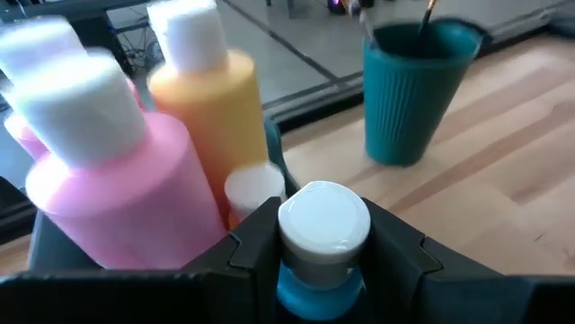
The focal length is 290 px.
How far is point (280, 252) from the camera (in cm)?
9.2
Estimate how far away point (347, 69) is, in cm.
222.0
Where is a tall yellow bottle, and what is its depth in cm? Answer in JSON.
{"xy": [208, 107], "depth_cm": 11.7}
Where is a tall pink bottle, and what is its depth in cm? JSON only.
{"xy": [118, 180], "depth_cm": 7.9}
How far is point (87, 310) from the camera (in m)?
0.036
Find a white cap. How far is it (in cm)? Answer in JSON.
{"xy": [324, 236], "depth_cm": 7.8}
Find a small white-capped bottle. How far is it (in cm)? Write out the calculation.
Location: (254, 188)
Opposite edges: (229, 202), (281, 172)
Size in pixels = √((281 − 229)² + (202 − 172)²) = 60 px
True size ≈ 2.6 cm
Depth = focal length × true size / size in pixels = 290 × 2.6 / 60 = 12.6 cm
